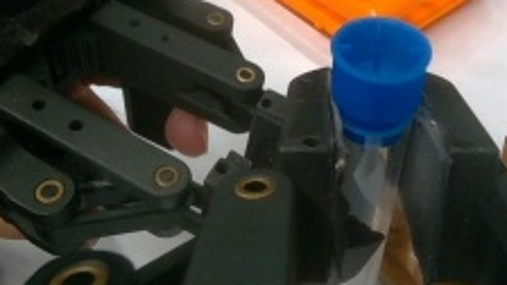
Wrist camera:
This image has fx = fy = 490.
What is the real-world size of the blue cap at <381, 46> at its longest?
1.9cm.
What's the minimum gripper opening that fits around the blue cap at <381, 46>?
1.3cm.
